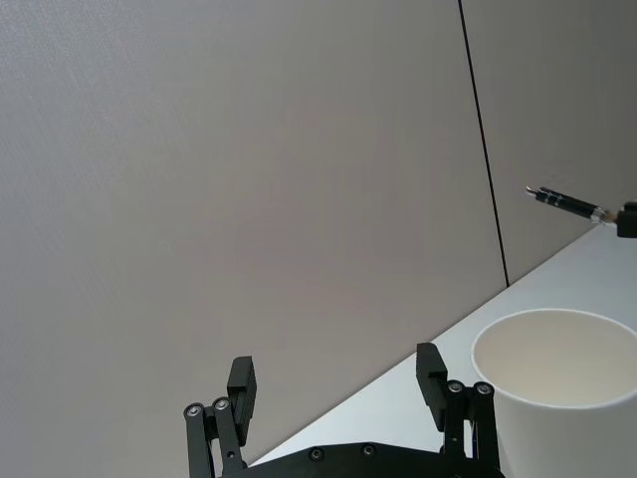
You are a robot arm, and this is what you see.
Need the closer of pixel (306, 49) and pixel (444, 40) to the camera. Format: JSON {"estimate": "pixel (306, 49)"}
please estimate depth for pixel (526, 419)
Measure in millimetres. Format: JSON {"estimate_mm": 195}
What distance separates pixel (330, 267) from the camera? Measure in millimetres. Format: JSON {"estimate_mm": 374}
Figure out whether pixel (521, 151) or pixel (339, 168) is nearer the camera. Format: JSON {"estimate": "pixel (339, 168)"}
Compute the depth of pixel (342, 393) in camera coordinates. Measure in millimetres. Format: JSON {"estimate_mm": 401}
